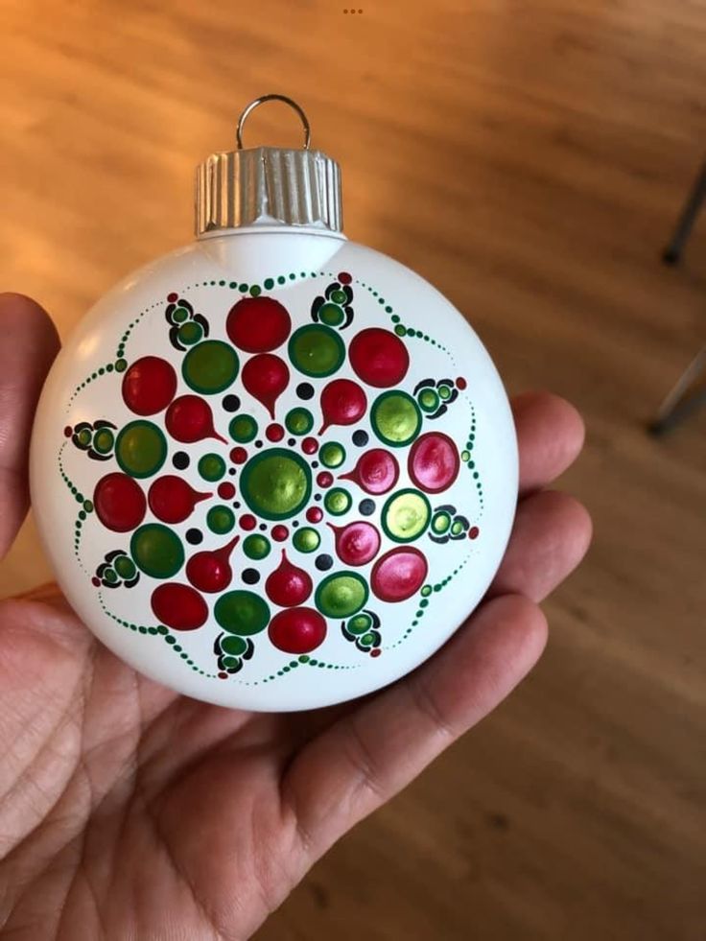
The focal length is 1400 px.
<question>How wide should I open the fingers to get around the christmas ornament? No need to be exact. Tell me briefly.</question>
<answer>Width-wise, the christmas ornament comes in at 3 in.</answer>
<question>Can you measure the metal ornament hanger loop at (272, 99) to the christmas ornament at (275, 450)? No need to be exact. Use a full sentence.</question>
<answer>The actual distance between the metal ornament hanger loop at (272, 99) and the christmas ornament at (275, 450) is close to 2 in.</answer>
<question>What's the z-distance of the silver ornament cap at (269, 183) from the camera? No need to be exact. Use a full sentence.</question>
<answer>The distance between the lens and the silver ornament cap at (269, 183) is 8 in.</answer>
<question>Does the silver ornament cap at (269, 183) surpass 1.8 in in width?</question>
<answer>no</answer>
